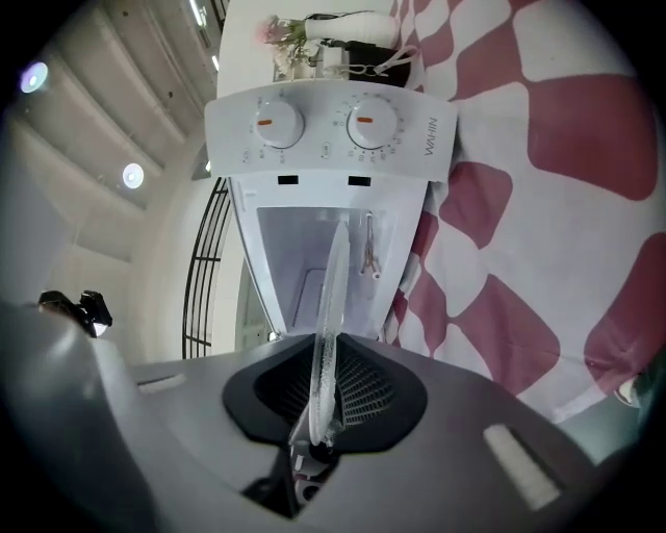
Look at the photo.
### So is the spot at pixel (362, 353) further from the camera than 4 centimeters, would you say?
yes

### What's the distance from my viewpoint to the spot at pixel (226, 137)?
10.3 centimeters

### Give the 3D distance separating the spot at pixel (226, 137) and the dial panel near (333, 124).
9.8 centimeters

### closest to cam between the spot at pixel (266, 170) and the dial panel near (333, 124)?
the dial panel near (333, 124)

